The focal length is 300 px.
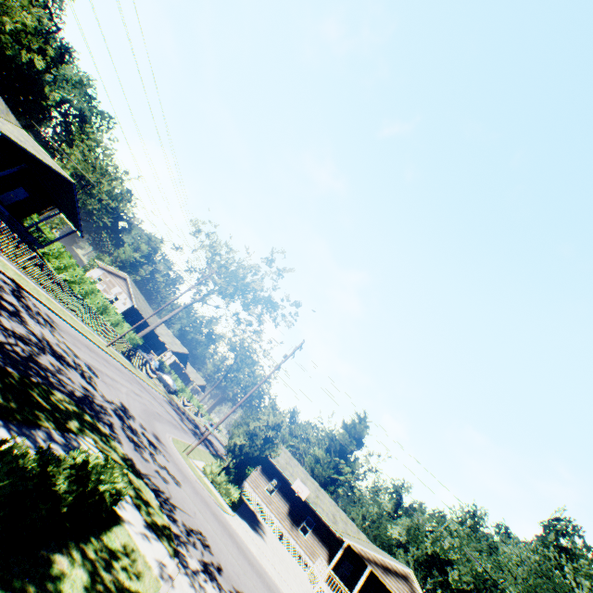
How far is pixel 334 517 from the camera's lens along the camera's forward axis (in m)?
31.9

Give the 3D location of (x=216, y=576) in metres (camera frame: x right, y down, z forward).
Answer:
(-2.60, 9.08, 9.60)

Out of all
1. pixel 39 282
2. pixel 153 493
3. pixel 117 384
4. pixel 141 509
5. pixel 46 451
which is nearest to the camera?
pixel 46 451

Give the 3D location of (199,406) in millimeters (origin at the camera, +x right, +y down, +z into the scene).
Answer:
(-20318, 23040, 62219)

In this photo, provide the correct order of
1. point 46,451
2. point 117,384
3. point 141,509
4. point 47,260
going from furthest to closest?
point 47,260 → point 117,384 → point 141,509 → point 46,451

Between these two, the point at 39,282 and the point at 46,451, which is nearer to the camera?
the point at 46,451

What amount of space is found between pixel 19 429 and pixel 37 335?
24.8 ft

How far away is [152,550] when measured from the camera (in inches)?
284

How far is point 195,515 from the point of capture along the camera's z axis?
12.4 meters

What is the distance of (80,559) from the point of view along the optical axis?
17.0ft

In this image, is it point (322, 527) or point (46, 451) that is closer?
point (46, 451)

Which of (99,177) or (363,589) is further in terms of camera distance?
(99,177)

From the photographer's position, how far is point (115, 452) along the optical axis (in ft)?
32.0

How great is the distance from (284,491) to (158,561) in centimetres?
2869

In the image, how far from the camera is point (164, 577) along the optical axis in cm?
682

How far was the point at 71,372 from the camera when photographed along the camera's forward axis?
12.3m

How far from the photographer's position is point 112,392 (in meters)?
15.9

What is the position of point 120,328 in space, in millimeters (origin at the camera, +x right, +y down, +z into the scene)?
(-18969, 3453, 32031)

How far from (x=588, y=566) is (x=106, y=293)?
64.0 metres

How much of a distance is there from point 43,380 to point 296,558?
34537 millimetres

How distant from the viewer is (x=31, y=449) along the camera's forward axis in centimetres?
604

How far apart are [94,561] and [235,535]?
13301mm

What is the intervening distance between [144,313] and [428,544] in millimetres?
59008
